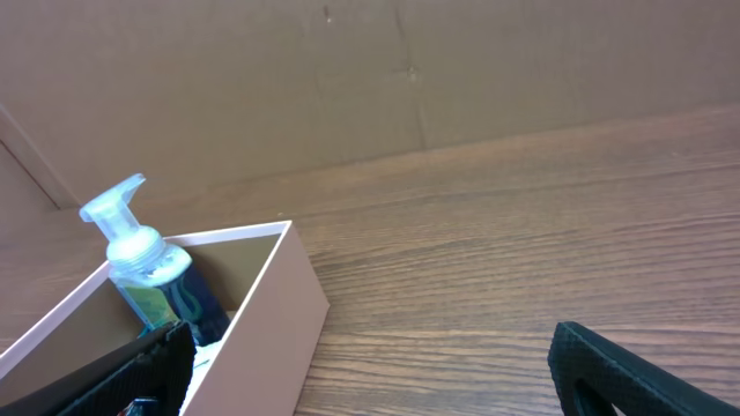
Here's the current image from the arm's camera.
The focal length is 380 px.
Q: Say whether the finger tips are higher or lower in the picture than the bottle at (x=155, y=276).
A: lower
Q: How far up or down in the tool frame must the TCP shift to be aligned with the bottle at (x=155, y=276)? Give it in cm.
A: 10.9 down
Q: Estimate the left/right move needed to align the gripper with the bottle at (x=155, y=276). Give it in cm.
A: 17.5 left
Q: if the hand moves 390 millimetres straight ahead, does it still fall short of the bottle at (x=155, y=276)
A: nope
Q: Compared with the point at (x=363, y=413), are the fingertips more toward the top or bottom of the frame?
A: top
